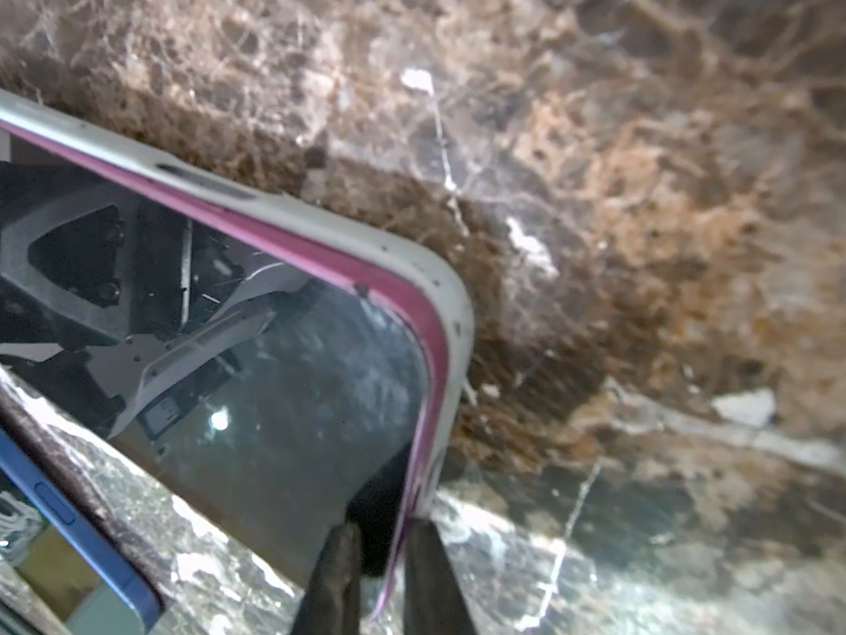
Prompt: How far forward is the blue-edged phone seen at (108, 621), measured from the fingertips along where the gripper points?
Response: 5.3 cm or so.

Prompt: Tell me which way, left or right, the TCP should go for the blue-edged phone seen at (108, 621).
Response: The blue-edged phone seen at (108, 621)? left.

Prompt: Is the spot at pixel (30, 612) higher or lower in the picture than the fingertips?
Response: In the picture, the spot at pixel (30, 612) appears lower than the fingertips.

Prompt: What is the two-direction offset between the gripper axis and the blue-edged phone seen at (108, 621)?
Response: Go 9.8 cm to the left and 11.1 cm down.

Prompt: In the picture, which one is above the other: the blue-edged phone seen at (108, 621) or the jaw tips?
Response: In the picture, the jaw tips are above the blue-edged phone seen at (108, 621).

